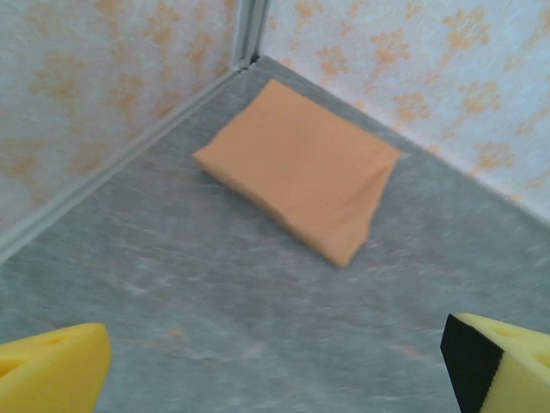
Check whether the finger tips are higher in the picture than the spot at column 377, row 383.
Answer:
Yes
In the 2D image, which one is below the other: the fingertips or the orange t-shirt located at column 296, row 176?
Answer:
The fingertips
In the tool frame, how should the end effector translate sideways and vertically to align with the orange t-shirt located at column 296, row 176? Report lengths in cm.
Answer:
Right by 2.5 cm, down by 7.2 cm
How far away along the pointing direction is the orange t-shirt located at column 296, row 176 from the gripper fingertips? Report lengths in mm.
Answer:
About 312 mm
